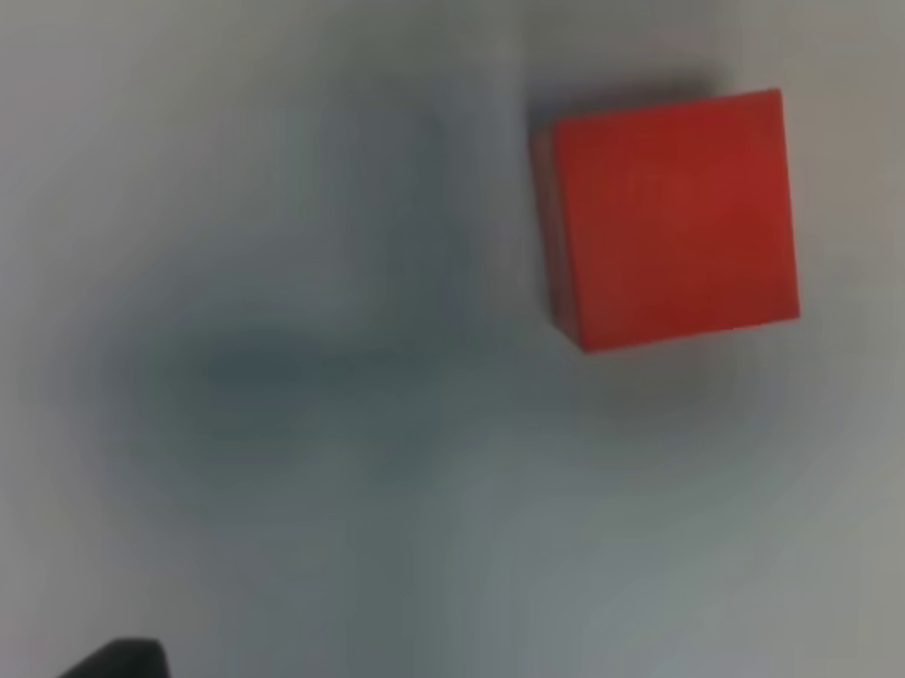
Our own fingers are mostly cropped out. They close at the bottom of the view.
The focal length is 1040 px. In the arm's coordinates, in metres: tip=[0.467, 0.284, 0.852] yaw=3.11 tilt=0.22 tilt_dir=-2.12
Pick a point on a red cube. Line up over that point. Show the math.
Red cube: at (677, 213)
Spot straight below the gripper: (511, 461)
Gap right in the picture ≈ 0.026 m
Gap up in the picture ≈ 0.053 m
Picture right, in the arm's axes = (cos(yaw), sin(yaw)) = (cos(3.11), sin(3.11)) = (-1.000, 0.032)
Picture up, in the arm's axes = (-sin(yaw), cos(yaw)) = (-0.032, -1.000)
Move = gap right * picture right + gap up * picture up = 0.026 * (-1.000, 0.032) + 0.053 * (-0.032, -1.000) = (-0.028, -0.052) m
Target = tip + move = (0.467, 0.284) + (-0.028, -0.052) = (0.439, 0.232) m
Length of the move = sqrt((-0.028)^2 + (-0.052)^2) = 0.059 m
Already lined up (within 0.02 m)? 0.059 >= 0.02, so no
